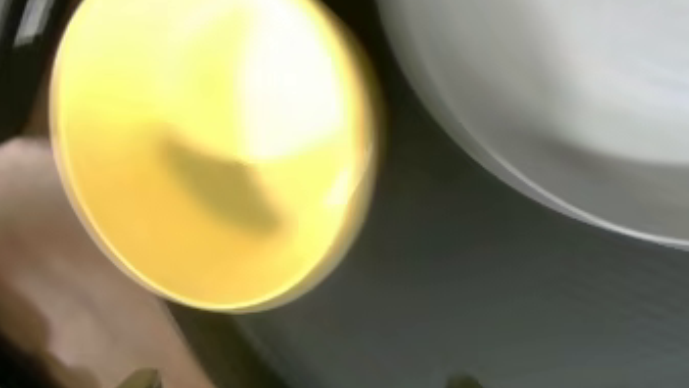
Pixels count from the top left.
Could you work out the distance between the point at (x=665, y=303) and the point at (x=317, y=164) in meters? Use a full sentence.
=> Measured point to point, the point at (x=665, y=303) and the point at (x=317, y=164) are 0.125 m apart.
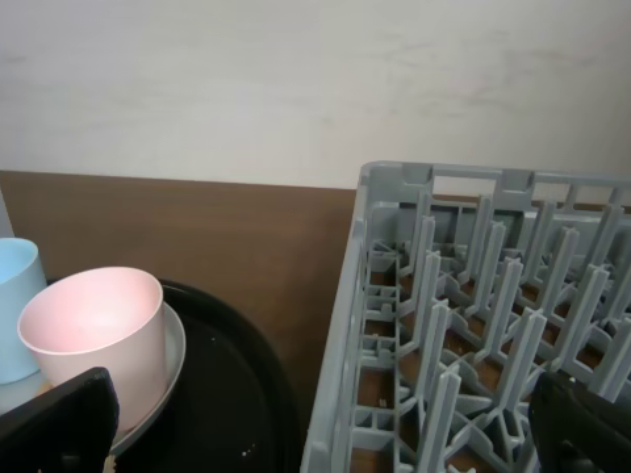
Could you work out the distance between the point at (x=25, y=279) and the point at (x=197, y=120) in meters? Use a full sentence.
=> Measured point to point, the point at (x=25, y=279) and the point at (x=197, y=120) are 0.380 m apart.
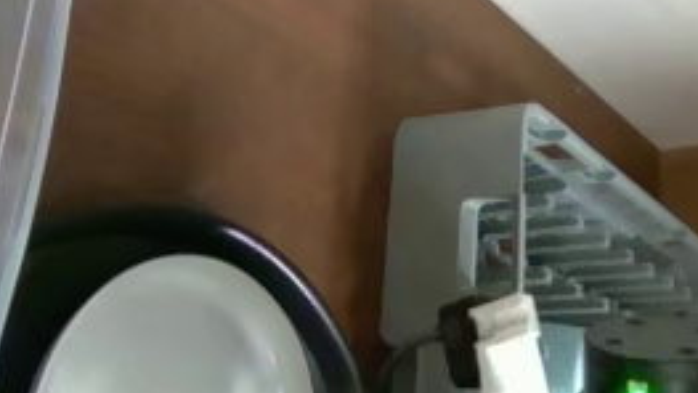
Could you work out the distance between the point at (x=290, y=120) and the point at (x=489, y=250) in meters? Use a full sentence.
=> Measured point to point, the point at (x=290, y=120) and the point at (x=489, y=250) are 0.158 m apart.
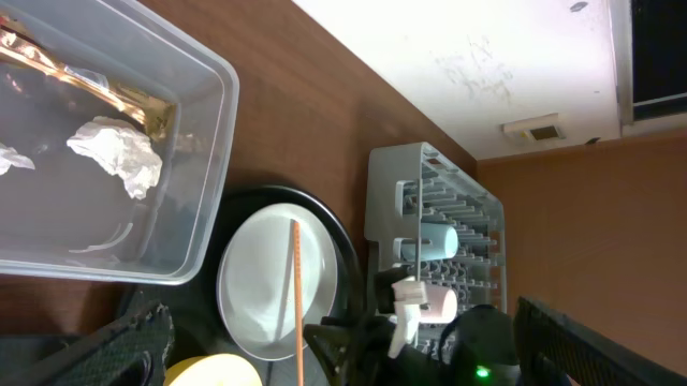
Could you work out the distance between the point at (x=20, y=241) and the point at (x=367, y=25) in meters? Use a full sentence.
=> Measured point to point, the point at (x=20, y=241) and the point at (x=367, y=25) are 0.517 m apart.
